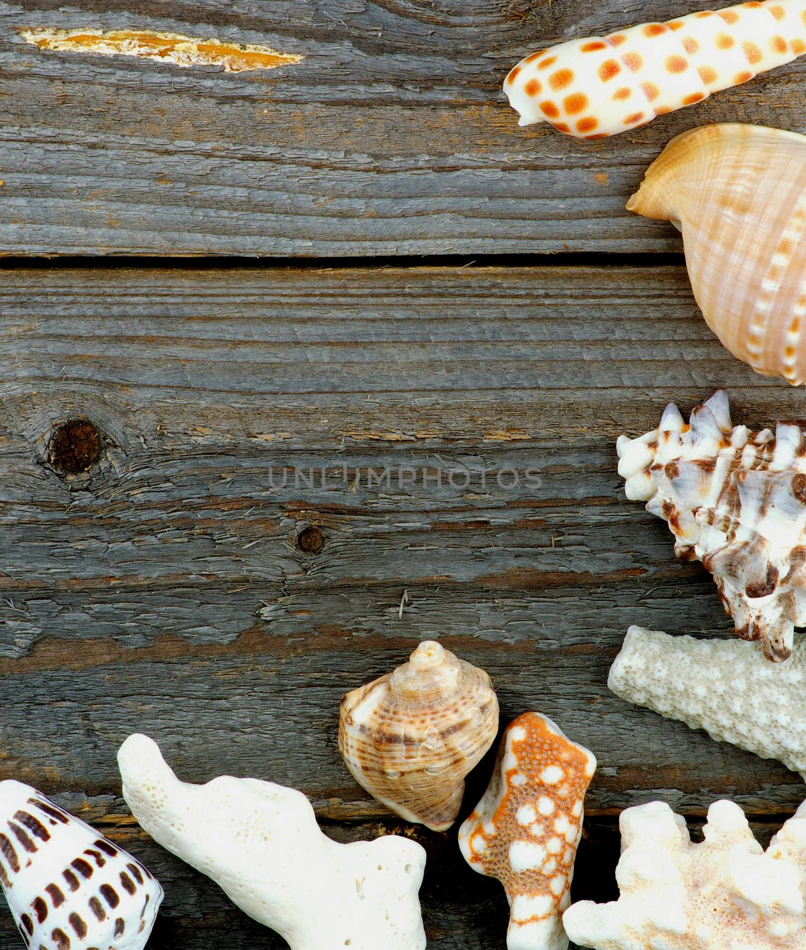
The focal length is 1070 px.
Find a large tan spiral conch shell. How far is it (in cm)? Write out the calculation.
Position in the image: (419, 734)
Endpoints: (390, 807), (451, 654)
Size in pixels = sqrt((451 - 390)**2 + (807 - 654)**2) = 165 px
Physical size ~ 4.3 cm
Distance from the camera = focal length * physical size / size in pixels = 1070 * 4.3 / 165 = 27.9 cm
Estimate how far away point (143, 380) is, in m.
0.282
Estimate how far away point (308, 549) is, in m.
0.292
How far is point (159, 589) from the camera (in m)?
0.292
